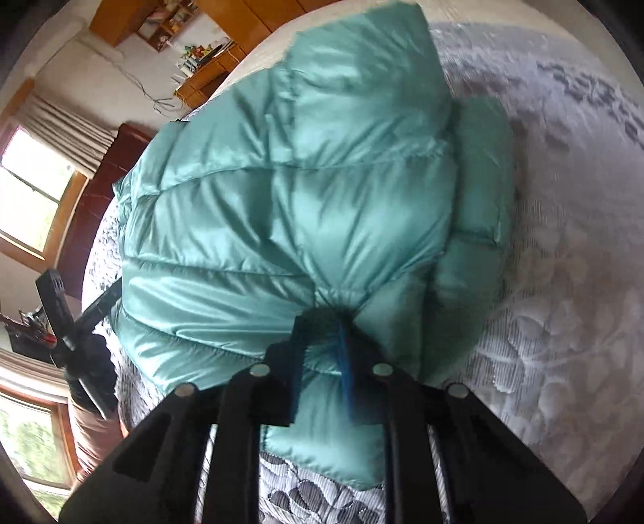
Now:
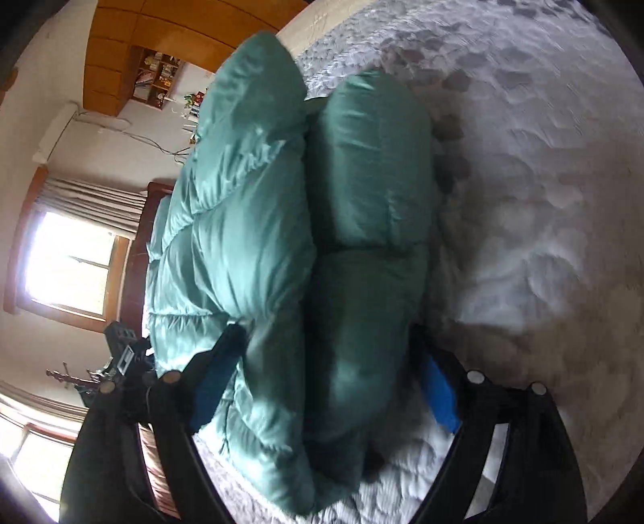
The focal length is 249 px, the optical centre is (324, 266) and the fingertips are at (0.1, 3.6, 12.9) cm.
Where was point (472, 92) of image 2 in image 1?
[527, 141]
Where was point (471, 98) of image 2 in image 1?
[525, 145]
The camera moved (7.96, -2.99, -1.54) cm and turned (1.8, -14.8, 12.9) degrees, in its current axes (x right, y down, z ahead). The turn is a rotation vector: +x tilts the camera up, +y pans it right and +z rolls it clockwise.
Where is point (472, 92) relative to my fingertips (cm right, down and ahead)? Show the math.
In image 1: (527, 141)
Lens distortion: too large to triangulate
Depth ≈ 11.5 cm
Right of the camera ≈ 10.1 cm
Down from the camera ≈ -11.8 cm
Offset = (right, down, depth) − fingertips = (10.1, -11.8, 11.5) − (0.1, 3.6, 12.9) = (10.0, -15.4, -1.4) cm
Between the fingers? no
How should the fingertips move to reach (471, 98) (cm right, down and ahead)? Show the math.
In image 1: (525, 145)
Lens distortion: too large to triangulate
Depth ≈ 11.6 cm
Right of the camera ≈ 9.9 cm
Down from the camera ≈ -11.2 cm
Offset = (right, down, depth) − fingertips = (9.9, -11.2, 11.6) − (0.1, 3.6, 12.9) = (9.8, -14.8, -1.3) cm
Between the fingers? no
